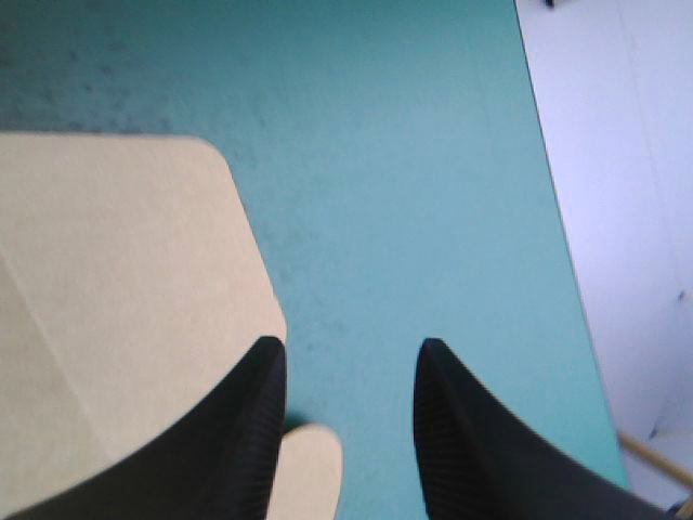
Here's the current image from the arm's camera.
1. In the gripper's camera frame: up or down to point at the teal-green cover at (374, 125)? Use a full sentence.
Pointing the TCP at the teal-green cover means moving it in the image up.
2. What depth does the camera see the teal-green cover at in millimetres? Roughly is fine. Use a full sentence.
The camera depth at the teal-green cover is 311 mm.
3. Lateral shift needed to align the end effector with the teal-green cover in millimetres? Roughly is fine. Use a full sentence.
Relative to the jaws, the side-to-side position of the teal-green cover is 15 mm to the right.
